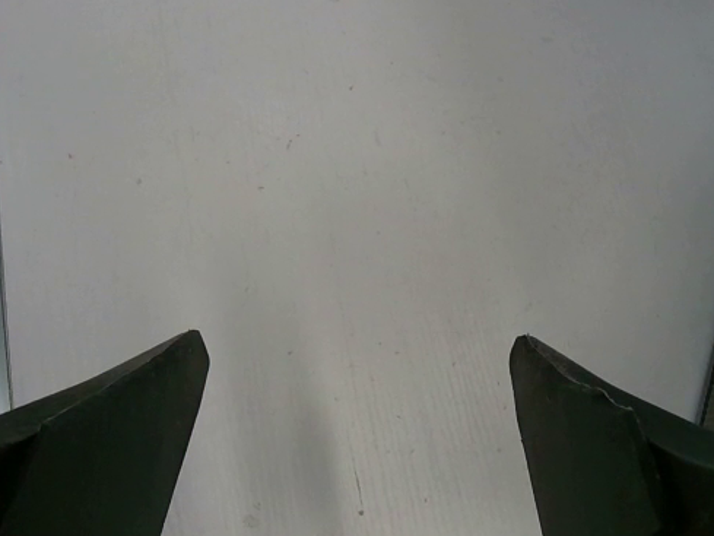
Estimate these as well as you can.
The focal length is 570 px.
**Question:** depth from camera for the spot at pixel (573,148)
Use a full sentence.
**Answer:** The range from the camera to the spot at pixel (573,148) is 37.8 centimeters.

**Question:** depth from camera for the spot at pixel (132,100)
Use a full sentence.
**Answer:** The range from the camera to the spot at pixel (132,100) is 33.3 centimeters.

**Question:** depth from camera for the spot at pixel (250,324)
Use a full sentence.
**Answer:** The range from the camera to the spot at pixel (250,324) is 30.7 centimeters.

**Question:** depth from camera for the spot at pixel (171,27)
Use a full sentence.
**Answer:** The range from the camera to the spot at pixel (171,27) is 35.2 centimeters.

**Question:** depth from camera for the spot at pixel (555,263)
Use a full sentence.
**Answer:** The range from the camera to the spot at pixel (555,263) is 35.1 centimeters.

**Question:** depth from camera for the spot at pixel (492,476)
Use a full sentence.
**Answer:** The range from the camera to the spot at pixel (492,476) is 30.5 centimeters.

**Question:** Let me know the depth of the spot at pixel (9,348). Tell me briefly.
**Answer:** The depth of the spot at pixel (9,348) is 28.3 centimeters.

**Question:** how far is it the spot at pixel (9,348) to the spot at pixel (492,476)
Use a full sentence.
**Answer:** The direct distance between the spot at pixel (9,348) and the spot at pixel (492,476) works out to 25.6 centimeters.

